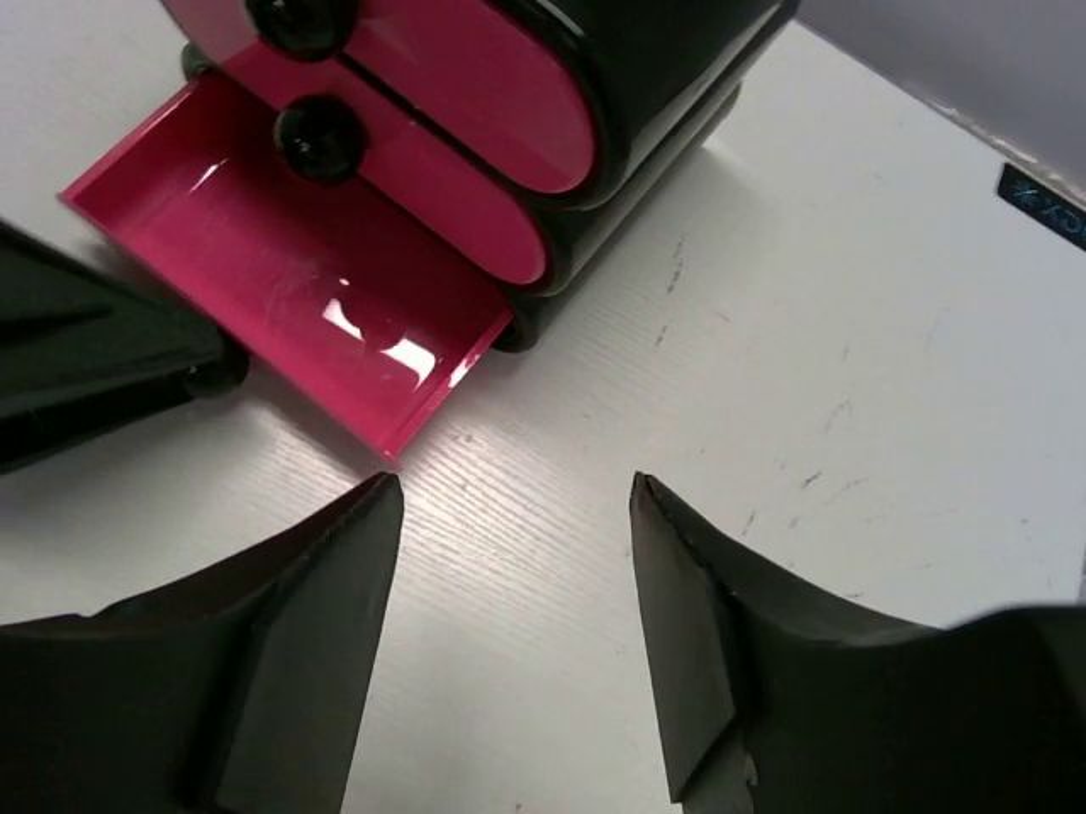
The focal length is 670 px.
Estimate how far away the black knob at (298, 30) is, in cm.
18.5
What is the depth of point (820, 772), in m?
0.058
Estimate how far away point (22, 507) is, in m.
0.262
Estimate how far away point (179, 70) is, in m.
0.333
